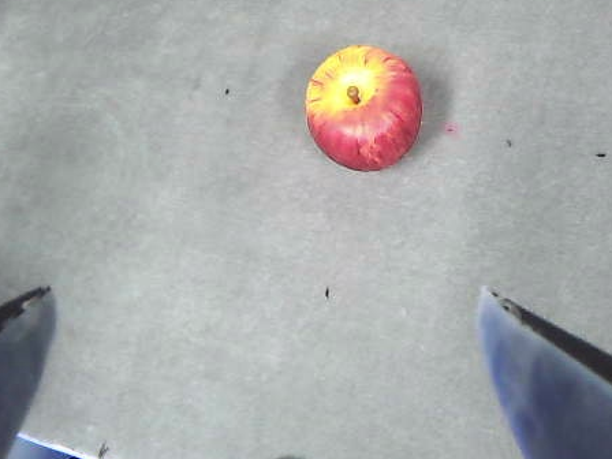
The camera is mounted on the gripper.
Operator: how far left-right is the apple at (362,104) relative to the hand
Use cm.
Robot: right 4.7
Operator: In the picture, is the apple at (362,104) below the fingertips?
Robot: no
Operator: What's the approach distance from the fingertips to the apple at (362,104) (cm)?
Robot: 23.0
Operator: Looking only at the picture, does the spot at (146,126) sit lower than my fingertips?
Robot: no
